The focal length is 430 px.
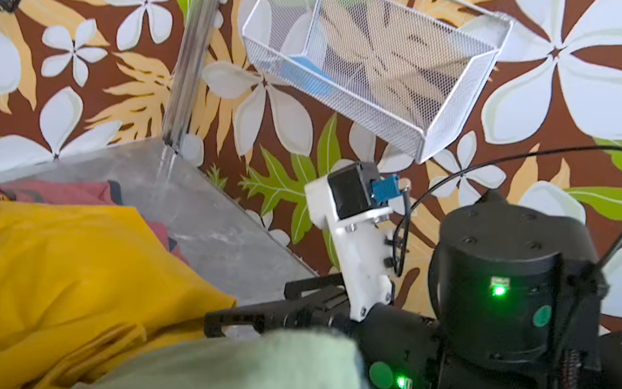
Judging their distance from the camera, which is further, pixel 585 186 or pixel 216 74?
pixel 216 74

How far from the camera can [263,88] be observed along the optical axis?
0.722 m

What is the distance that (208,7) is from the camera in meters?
0.722

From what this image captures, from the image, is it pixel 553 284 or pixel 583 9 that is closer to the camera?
pixel 553 284

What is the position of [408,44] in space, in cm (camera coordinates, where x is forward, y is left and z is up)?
(56.5, -12.6, 18.4)

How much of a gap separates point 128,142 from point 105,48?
7.46 inches

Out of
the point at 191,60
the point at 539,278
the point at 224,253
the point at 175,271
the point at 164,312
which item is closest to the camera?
the point at 539,278

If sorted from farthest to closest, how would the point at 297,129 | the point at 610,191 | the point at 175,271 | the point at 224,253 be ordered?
the point at 297,129
the point at 224,253
the point at 610,191
the point at 175,271

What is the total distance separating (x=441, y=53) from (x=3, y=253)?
0.513 m

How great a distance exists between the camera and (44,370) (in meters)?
0.300

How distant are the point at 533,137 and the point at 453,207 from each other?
130 millimetres

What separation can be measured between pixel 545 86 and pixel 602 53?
0.060 meters

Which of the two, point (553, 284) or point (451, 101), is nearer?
point (553, 284)

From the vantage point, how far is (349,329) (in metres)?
0.272

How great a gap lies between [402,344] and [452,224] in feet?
0.256

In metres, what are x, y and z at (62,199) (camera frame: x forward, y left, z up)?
(0.542, 0.316, -0.005)

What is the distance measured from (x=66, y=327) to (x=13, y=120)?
38.8 cm

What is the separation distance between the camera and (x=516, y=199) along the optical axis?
0.547m

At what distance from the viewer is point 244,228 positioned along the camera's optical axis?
710 millimetres

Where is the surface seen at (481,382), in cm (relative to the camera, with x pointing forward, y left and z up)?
(22.9, -8.8, -9.1)

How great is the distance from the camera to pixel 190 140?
857mm

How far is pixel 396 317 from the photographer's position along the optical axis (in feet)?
0.882

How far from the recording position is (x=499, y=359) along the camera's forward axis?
210 mm
